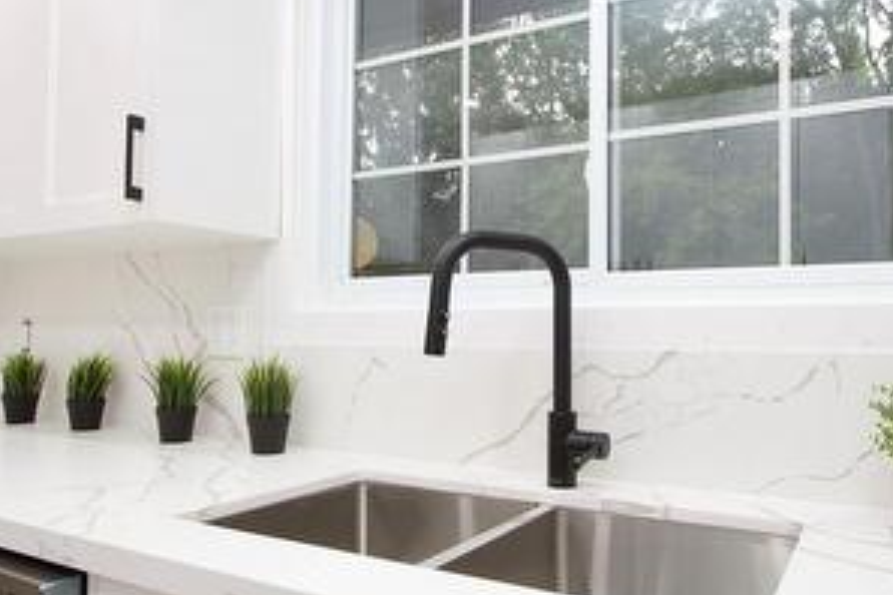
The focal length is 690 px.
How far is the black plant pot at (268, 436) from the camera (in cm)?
147.5
